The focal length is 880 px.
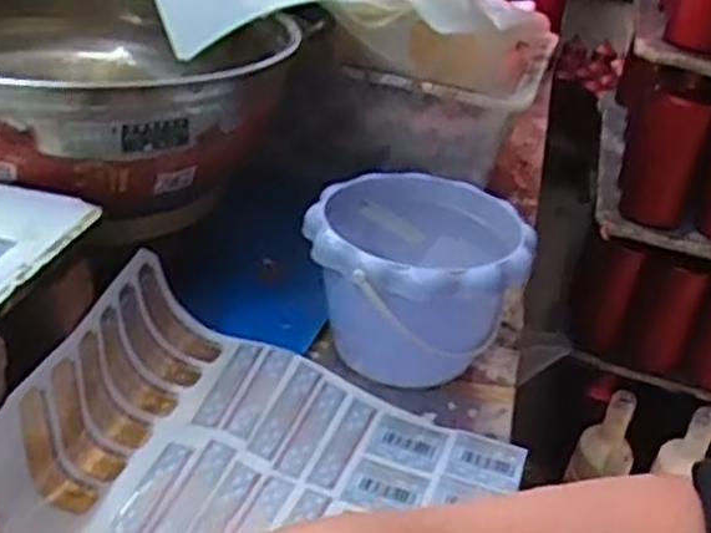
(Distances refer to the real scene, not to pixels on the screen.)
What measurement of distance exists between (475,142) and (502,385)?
264 mm

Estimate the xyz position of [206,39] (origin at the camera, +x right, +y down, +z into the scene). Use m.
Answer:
(-0.121, -0.184, 0.718)

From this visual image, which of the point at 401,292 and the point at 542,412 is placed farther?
the point at 542,412

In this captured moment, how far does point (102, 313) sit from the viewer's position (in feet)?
1.822

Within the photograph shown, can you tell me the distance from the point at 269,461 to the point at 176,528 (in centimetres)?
7.4

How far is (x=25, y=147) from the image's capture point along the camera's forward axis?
0.540 metres

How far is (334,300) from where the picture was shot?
61.5 cm

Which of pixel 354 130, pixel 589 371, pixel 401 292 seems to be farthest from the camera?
pixel 589 371

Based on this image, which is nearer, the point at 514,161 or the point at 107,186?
the point at 107,186

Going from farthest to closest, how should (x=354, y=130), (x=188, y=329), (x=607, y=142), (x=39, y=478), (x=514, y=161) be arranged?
(x=607, y=142) > (x=514, y=161) > (x=354, y=130) > (x=188, y=329) > (x=39, y=478)

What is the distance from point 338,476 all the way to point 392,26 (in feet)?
1.333

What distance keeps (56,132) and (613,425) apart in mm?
870

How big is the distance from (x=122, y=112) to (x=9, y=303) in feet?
0.551

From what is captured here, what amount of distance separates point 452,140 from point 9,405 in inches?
19.29

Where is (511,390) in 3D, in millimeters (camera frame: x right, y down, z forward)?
(115, 92, 654)

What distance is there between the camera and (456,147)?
0.835 metres

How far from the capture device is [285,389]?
597 mm

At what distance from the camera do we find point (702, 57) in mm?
1075

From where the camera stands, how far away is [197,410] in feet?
1.891

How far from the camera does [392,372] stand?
62.2 cm

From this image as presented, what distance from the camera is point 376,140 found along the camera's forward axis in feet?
2.766

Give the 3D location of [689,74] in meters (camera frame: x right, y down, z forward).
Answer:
(0.415, -0.239, 1.095)
